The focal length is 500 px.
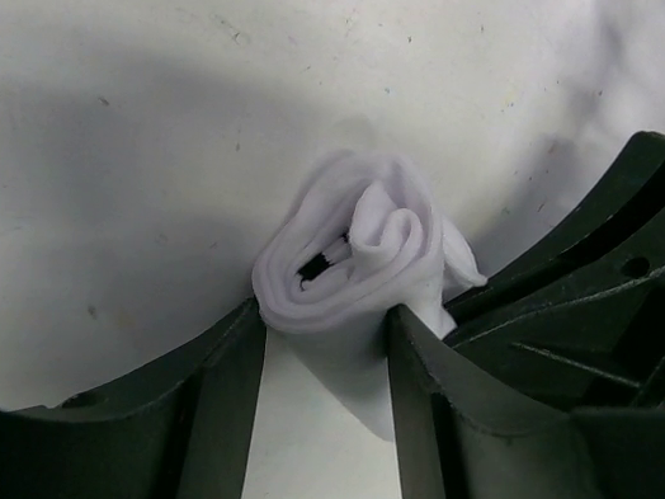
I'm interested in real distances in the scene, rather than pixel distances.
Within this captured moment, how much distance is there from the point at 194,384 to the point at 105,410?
0.018 meters

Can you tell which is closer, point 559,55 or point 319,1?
point 319,1

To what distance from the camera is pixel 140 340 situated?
13.5 cm

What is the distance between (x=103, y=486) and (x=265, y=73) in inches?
4.15

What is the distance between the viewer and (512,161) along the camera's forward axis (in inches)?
8.31

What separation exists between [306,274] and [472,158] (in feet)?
0.294

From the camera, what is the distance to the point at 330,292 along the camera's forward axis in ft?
0.466

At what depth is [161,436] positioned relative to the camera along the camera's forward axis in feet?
0.210

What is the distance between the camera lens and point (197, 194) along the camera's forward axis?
13.1cm

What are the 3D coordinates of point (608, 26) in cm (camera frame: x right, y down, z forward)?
(12.5, -10.1, 22.1)

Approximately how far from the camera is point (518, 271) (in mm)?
177

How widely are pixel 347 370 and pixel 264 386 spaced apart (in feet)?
0.111

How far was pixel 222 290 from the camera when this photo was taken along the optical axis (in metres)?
0.145

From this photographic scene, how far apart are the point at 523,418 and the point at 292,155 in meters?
0.100

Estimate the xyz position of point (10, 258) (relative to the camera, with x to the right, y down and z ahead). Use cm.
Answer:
(-7.1, 0.2, 11.0)

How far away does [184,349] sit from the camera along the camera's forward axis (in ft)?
0.333

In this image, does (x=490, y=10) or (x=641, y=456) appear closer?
(x=641, y=456)

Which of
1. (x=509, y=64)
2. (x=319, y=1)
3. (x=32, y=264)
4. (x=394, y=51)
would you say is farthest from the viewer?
(x=509, y=64)

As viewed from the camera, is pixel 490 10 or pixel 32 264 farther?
pixel 490 10

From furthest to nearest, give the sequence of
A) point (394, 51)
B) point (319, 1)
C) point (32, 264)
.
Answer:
point (394, 51) > point (319, 1) > point (32, 264)

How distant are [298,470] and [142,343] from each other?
0.093 metres

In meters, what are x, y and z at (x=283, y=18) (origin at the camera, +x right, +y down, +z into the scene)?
(-0.013, -0.060, 0.129)

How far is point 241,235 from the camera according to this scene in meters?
0.143
